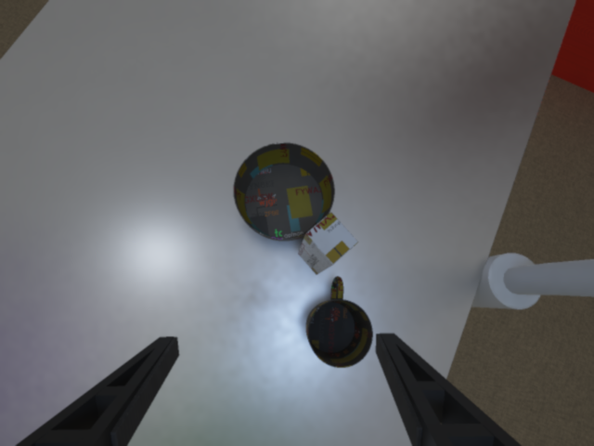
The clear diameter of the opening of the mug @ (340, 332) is 0.08 meters.
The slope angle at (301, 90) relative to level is 0°.
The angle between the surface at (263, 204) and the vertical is 90°.
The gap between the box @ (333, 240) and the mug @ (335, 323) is 0.02 meters.
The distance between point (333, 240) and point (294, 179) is 0.22 meters.
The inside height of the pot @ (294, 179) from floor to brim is 0.06 meters.
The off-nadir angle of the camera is 13°.
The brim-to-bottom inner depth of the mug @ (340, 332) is 0.09 meters.
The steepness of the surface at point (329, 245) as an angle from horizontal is 0°.
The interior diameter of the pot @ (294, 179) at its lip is 0.15 meters.
